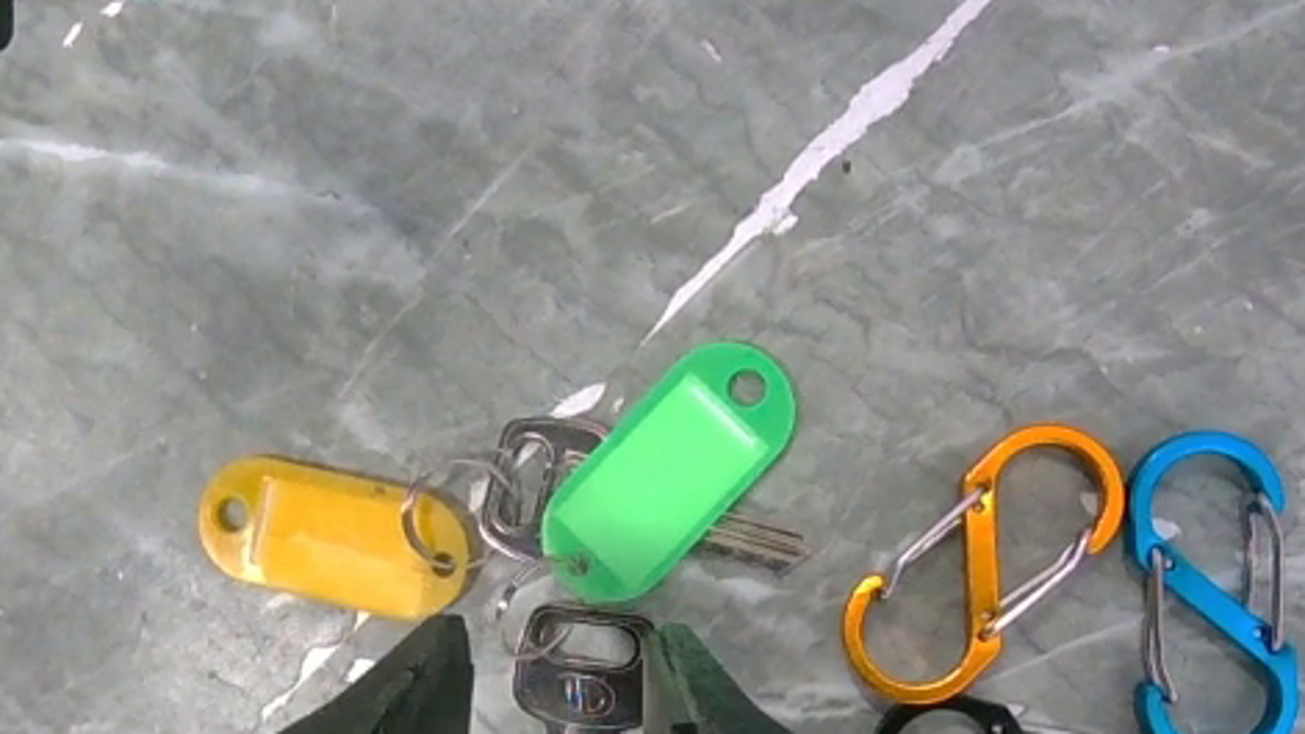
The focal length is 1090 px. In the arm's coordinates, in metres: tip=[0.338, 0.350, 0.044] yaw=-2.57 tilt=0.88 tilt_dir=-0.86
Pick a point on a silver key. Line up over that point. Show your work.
Silver key: at (586, 702)
Where the gripper would land: (606, 608)
Error right in the image ≈ -0.004 m
Error up in the image ≈ -0.017 m
Image right, in the arm's axes = (cos(yaw), sin(yaw)) = (cos(-2.57), sin(-2.57)) = (-0.841, -0.541)
Image up, in the arm's axes = (-sin(yaw), cos(yaw)) = (0.541, -0.841)
Move = error right × image right + error up × image up = -0.004 × (-0.841, -0.541) + (-0.017) × (0.541, -0.841) = (-0.006, 0.016) m
Goal = tip + move = (0.338, 0.350) + (-0.006, 0.016) = (0.332, 0.366) m
Distance to move = √((-0.006)² + 0.016²) = 0.017 m
Lined up before the move (within 0.02 m)? 0.017 < 0.02, so yes
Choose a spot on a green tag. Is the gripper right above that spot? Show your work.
Green tag: at (696, 444)
Where the gripper would land: (606, 608)
Error right in the image ≈ 0.015 m
Error up in the image ≈ 0.026 m
Image right, in the arm's axes = (cos(yaw), sin(yaw)) = (cos(-2.57), sin(-2.57)) = (-0.841, -0.541)
Image up, in the arm's axes = (-sin(yaw), cos(yaw)) = (0.541, -0.841)
Move = error right × image right + error up × image up = 0.015 × (-0.841, -0.541) + 0.026 × (0.541, -0.841) = (0.001, -0.030) m
Goal = tip + move = (0.338, 0.350) + (0.001, -0.030) = (0.339, 0.320) m
Distance to move = √(0.001² + (-0.030)²) = 0.030 m
Lined up (within 0.02 m)? 0.030 ≥ 0.02, so no
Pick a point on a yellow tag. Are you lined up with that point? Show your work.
Yellow tag: at (314, 530)
Where the gripper would land: (606, 608)
Error right in the image ≈ -0.050 m
Error up in the image ≈ 0.012 m
Image right, in the arm's axes = (cos(yaw), sin(yaw)) = (cos(-2.57), sin(-2.57)) = (-0.841, -0.541)
Image up, in the arm's axes = (-sin(yaw), cos(yaw)) = (0.541, -0.841)
Move = error right × image right + error up × image up = -0.050 × (-0.841, -0.541) + 0.012 × (0.541, -0.841) = (0.049, 0.017) m
Goal = tip + move = (0.338, 0.350) + (0.049, 0.017) = (0.387, 0.367) m
Distance to move = √(0.049² + 0.017²) = 0.052 m
Lined up (within 0.02 m)? 0.052 ≥ 0.02, so no
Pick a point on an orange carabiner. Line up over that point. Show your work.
Orange carabiner: at (993, 610)
Where the gripper would land: (606, 608)
Error right in the image ≈ 0.060 m
Error up in the image ≈ 0.001 m
Image right, in the arm's axes = (cos(yaw), sin(yaw)) = (cos(-2.57), sin(-2.57)) = (-0.841, -0.541)
Image up, in the arm's axes = (-sin(yaw), cos(yaw)) = (0.541, -0.841)
Move = error right × image right + error up × image up = 0.060 × (-0.841, -0.541) + 0.001 × (0.541, -0.841) = (-0.050, -0.033) m
Goal = tip + move = (0.338, 0.350) + (-0.050, -0.033) = (0.288, 0.317) m
Distance to move = √((-0.050)² + (-0.033)²) = 0.060 m
Lined up before the move (within 0.02 m)? 0.060 ≥ 0.02, so no
